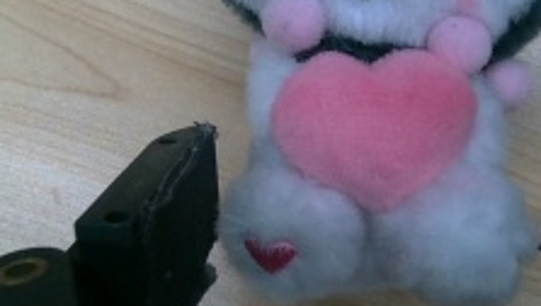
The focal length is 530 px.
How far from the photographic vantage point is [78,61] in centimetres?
13.3

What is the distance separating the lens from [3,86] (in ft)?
0.442

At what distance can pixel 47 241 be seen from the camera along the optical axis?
0.134 metres

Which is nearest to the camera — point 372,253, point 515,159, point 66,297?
point 66,297

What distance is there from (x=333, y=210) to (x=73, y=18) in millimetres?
86

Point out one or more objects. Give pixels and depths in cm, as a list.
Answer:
- plush toy (377,81): 7.9 cm

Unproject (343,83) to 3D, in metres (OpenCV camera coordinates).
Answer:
(0.011, -0.011, 0.080)

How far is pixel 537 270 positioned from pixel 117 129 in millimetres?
108

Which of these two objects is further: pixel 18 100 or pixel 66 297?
pixel 18 100

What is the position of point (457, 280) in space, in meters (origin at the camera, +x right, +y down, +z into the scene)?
(0.029, 0.020, 0.080)

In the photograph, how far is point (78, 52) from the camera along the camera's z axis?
0.133 metres

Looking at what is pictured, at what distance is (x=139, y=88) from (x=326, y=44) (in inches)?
2.46

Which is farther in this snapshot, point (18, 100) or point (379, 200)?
point (18, 100)

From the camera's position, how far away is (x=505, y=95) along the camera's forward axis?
0.077m

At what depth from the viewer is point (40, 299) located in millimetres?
65

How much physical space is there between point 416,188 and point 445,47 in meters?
0.023

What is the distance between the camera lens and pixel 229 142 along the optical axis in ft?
0.423

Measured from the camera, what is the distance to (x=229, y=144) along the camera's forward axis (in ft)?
0.423
